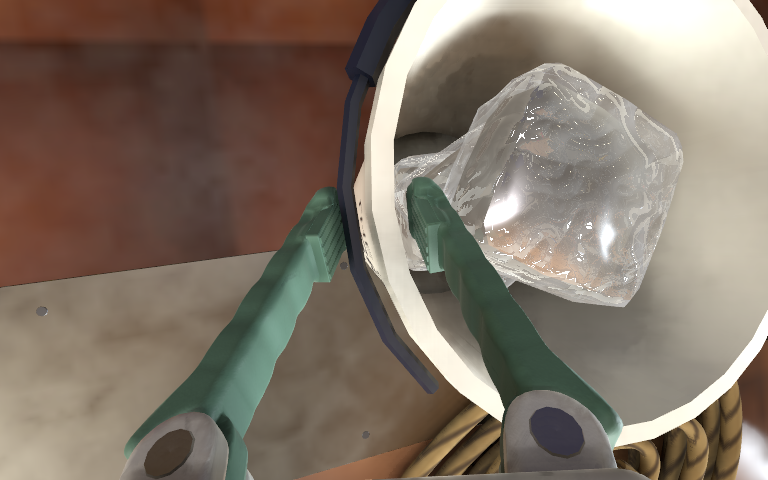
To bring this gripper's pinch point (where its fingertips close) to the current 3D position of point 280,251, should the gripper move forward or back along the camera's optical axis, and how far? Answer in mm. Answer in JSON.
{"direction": "back", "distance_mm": 41}

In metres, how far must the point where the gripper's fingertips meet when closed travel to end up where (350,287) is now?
0.251

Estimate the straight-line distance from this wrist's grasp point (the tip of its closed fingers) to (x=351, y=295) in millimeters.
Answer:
254

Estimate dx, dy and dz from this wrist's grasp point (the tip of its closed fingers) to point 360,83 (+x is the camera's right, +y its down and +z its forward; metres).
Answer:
(-0.007, -0.056, -0.021)

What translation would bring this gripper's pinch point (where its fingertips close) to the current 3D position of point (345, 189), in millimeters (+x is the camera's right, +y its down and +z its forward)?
(-14, -9, -20)

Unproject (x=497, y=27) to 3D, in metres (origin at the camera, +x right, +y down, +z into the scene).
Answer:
(0.079, -0.148, 0.240)

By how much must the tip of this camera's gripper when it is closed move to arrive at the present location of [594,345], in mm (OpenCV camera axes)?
(162, 94, 83)

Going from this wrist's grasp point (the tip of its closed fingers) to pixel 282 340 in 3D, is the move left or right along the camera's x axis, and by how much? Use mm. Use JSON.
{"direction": "left", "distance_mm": 31}

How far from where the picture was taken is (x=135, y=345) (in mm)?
358

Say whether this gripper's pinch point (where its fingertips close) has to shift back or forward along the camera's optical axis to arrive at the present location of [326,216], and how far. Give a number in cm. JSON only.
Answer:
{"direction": "back", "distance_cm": 2.5}

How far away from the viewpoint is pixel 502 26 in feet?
0.788

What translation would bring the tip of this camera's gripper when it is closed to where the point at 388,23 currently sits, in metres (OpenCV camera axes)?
(0.005, -0.083, -0.022)

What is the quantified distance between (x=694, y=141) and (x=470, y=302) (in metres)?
0.267

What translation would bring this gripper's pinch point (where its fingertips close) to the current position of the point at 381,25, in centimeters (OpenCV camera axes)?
(0.2, -8.1, -2.3)

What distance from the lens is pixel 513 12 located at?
0.227 metres

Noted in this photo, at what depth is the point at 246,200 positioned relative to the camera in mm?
384

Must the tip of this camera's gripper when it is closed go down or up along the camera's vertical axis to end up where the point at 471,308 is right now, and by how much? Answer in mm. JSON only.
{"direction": "down", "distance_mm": 36}

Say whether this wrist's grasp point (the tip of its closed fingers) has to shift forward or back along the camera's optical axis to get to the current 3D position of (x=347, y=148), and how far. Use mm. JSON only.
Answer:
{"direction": "back", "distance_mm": 21}

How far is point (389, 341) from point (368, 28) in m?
0.145

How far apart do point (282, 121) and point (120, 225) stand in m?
0.201
